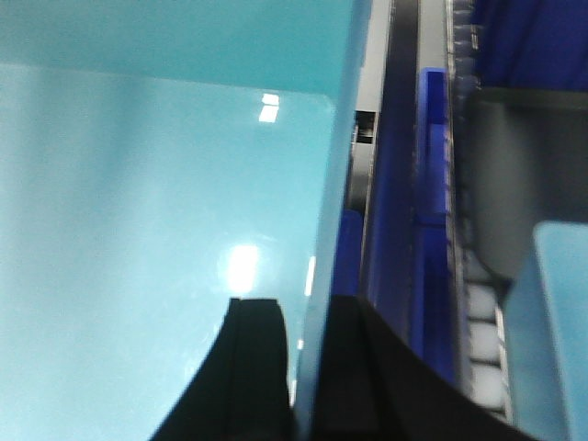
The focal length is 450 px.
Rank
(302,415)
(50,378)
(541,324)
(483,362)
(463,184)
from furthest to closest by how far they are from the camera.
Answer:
(463,184), (483,362), (541,324), (50,378), (302,415)

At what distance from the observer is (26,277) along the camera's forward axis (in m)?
0.212

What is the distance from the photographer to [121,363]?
8.15 inches

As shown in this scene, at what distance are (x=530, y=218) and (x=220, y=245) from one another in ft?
1.047

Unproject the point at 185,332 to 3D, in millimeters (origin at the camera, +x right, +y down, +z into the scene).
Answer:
(-51, 60, 215)

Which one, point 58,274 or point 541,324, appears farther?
point 541,324

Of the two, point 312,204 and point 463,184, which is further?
point 463,184

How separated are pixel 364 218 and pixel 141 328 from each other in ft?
0.797

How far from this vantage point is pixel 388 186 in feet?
1.363

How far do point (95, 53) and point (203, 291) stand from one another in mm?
133

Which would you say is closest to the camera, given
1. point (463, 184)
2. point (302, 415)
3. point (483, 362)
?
point (302, 415)

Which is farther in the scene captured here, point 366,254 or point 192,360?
point 366,254

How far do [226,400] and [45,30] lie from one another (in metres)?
0.224

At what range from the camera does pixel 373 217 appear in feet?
1.317

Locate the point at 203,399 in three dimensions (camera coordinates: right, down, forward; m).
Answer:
(-0.015, 0.033, 0.078)

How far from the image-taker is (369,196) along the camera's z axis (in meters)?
0.415

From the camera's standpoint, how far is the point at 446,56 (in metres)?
0.527

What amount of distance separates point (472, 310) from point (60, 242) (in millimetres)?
303

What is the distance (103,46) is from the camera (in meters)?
0.230

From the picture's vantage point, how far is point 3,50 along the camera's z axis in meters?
0.226

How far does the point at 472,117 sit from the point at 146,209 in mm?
393

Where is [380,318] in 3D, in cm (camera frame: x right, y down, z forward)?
(2.0, 2.6, 10.4)

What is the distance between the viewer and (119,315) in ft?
0.694
